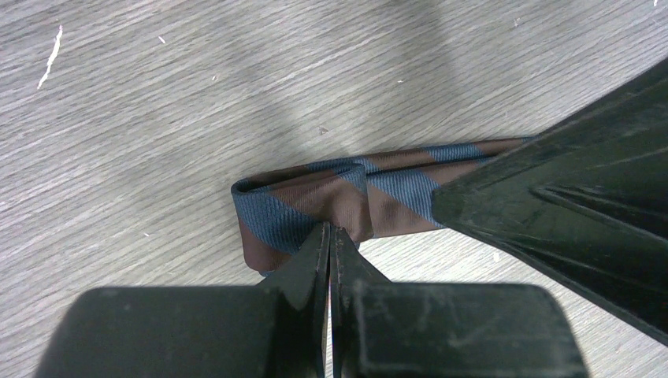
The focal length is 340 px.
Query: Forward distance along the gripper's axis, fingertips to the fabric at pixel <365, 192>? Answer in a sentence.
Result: The axial distance from the jaws to the fabric at pixel <365, 192> is 1.9 cm.
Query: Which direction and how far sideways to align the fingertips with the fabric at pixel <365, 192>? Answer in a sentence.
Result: Measured sideways from the fingers, the position of the fabric at pixel <365, 192> is 1.8 cm to the right.
